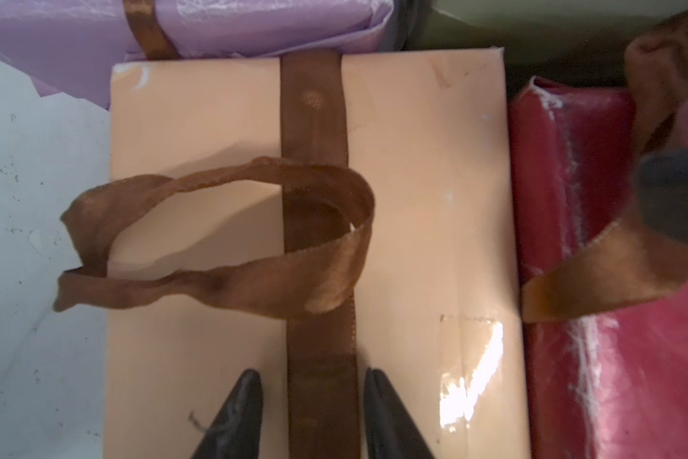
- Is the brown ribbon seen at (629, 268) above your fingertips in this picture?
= yes
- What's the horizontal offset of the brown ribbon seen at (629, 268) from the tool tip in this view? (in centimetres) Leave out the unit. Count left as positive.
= -7.3
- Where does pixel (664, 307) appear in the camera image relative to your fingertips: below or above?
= above
